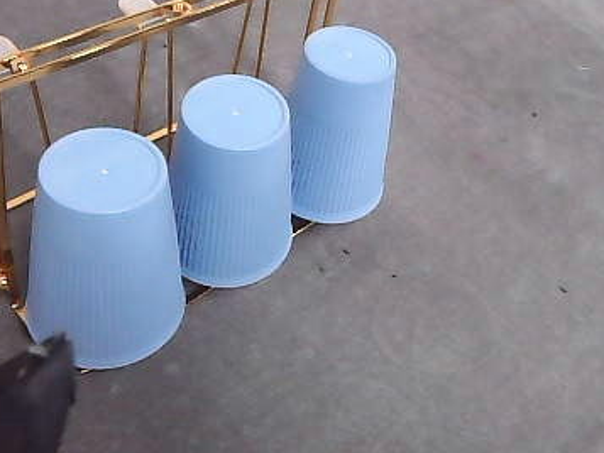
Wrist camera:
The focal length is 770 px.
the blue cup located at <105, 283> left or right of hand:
left
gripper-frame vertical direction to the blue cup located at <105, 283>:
down
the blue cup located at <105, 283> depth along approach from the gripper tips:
22.0 cm
